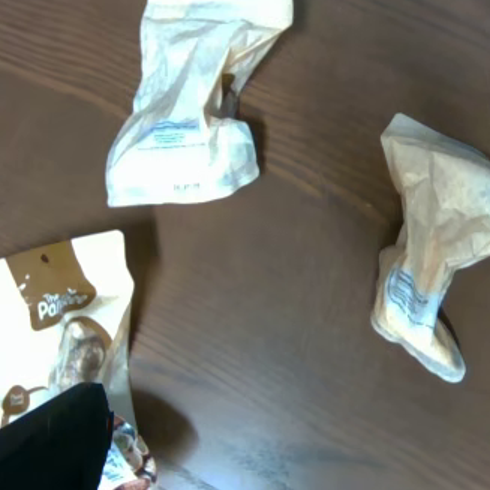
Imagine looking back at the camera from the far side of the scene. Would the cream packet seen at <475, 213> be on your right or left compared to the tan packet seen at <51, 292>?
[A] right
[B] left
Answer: [B] left
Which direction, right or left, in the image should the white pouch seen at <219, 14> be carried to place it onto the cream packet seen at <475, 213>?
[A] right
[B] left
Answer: [A] right
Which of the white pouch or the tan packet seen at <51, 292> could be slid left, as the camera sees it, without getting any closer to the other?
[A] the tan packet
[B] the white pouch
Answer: [A] the tan packet
